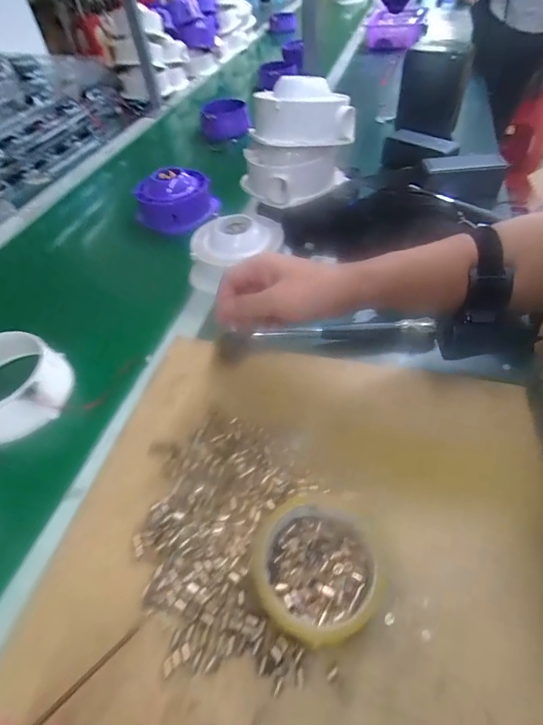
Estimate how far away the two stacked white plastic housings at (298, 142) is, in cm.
52.7
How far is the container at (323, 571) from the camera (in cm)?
28.7
